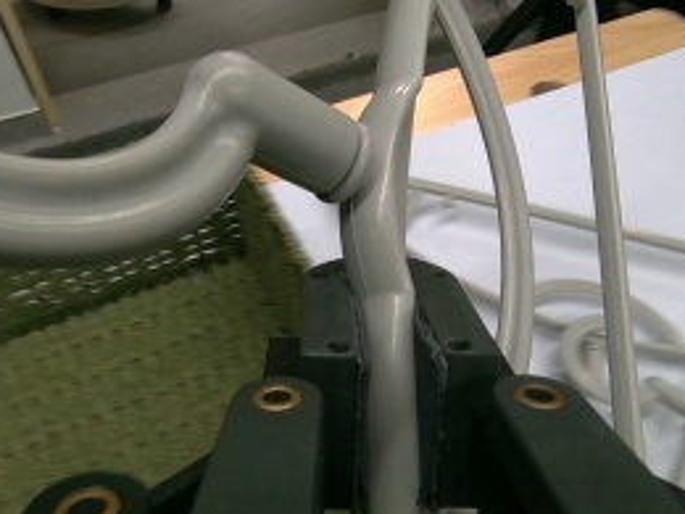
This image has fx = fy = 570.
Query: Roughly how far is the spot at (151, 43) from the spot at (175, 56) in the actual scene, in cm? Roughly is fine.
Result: 10 centimeters
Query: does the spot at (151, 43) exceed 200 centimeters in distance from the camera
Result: no
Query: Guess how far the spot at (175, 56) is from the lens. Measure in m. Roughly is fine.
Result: Approximately 1.59 meters.
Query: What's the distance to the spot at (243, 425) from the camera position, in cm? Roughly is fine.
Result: 7 centimeters.
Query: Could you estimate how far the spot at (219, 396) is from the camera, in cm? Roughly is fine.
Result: Somewhere near 34 centimeters.
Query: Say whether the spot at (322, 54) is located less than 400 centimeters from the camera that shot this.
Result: yes
